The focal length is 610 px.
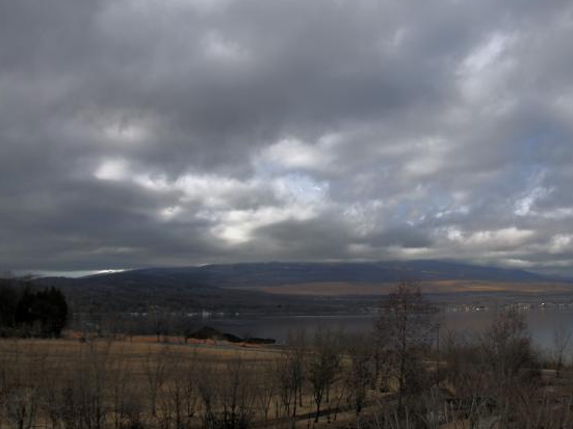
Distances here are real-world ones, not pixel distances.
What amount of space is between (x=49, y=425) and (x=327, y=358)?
54.5 feet

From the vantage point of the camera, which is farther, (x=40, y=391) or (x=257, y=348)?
(x=257, y=348)

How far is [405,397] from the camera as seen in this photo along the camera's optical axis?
2941cm

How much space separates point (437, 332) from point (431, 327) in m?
4.48

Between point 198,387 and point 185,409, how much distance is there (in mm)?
4316

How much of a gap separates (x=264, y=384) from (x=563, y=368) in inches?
1036

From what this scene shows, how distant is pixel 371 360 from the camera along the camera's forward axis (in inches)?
1605

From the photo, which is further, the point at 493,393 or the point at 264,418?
the point at 264,418

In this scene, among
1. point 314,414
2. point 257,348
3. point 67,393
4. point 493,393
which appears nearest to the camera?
point 493,393

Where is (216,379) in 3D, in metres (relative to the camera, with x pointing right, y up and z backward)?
(-3.42, -8.12, -30.05)

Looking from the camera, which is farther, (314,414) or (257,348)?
(257,348)

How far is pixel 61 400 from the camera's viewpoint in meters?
24.4

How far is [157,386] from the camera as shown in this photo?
31.7 metres

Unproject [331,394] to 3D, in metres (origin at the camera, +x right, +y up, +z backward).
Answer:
(3.13, -12.59, -42.75)

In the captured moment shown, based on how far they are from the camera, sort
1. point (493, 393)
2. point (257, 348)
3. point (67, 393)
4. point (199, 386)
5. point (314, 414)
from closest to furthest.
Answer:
point (493, 393) → point (67, 393) → point (199, 386) → point (314, 414) → point (257, 348)

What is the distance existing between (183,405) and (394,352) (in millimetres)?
11486

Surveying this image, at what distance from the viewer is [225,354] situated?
60.6m

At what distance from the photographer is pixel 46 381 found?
83.0 feet

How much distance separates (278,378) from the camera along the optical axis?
34.8m

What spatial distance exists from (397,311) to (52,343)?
47011mm

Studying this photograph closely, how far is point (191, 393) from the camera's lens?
103 ft

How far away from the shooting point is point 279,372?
35057 mm

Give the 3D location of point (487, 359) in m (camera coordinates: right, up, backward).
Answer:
(10.88, -7.90, -33.15)
